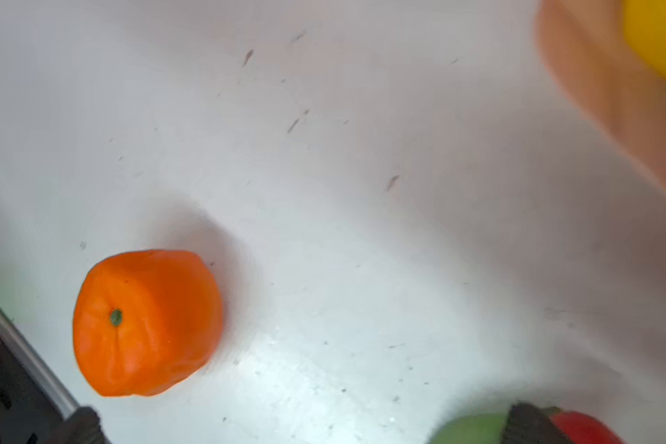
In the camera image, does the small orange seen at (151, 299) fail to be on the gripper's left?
no

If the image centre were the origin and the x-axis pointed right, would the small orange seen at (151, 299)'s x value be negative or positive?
negative

